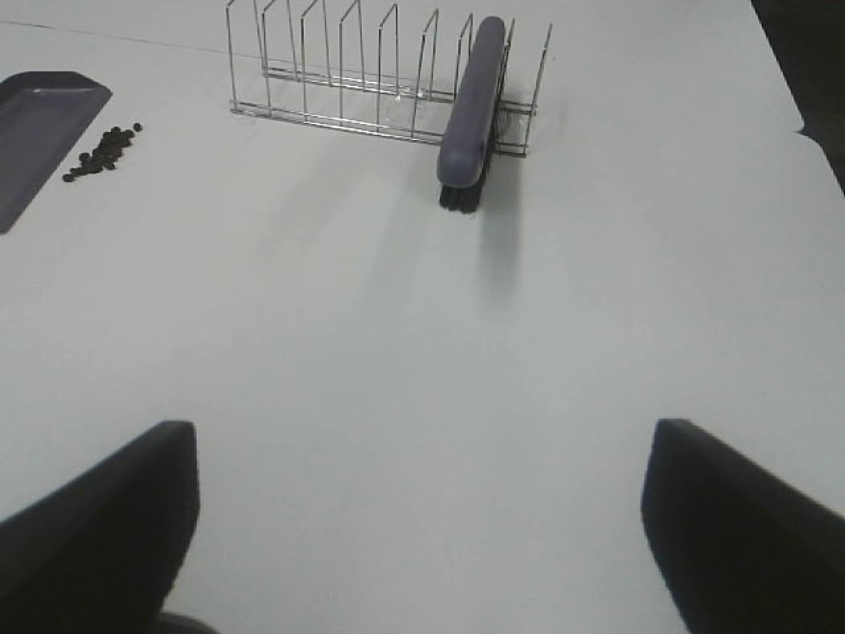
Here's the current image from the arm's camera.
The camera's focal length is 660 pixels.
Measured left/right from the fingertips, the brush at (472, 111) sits 1.8 in right.
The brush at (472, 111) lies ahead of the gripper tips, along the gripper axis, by 15.8 in.
